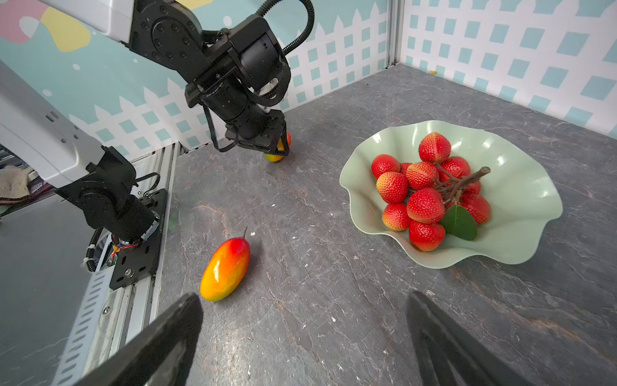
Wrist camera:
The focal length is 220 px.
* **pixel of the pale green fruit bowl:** [521, 200]
